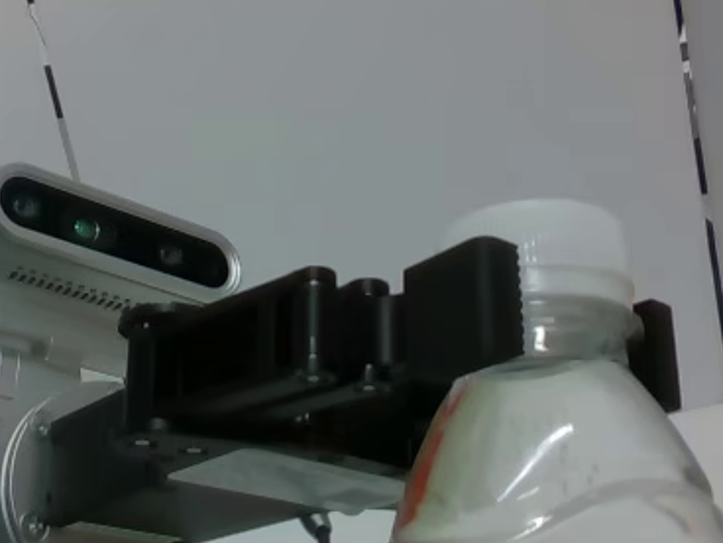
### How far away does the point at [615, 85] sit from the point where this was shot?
Approximately 82.1 cm.

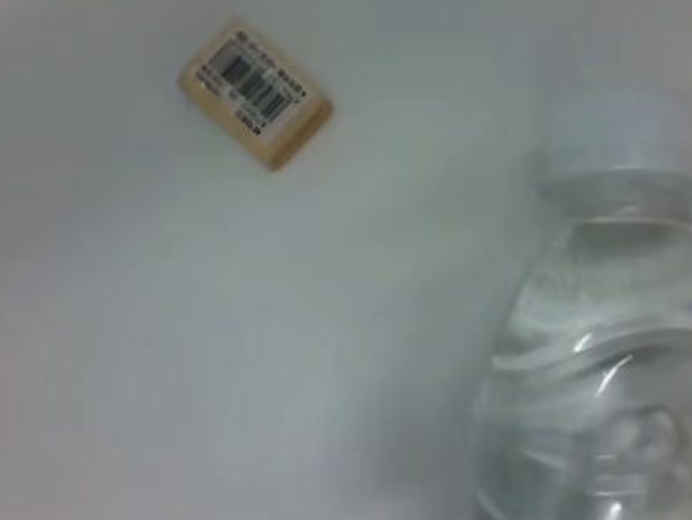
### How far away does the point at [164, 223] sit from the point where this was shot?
Approximately 24.7 cm.

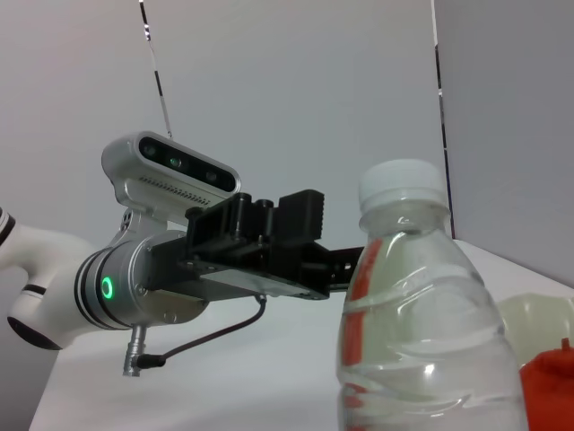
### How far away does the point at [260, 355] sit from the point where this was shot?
Approximately 60.4 cm.

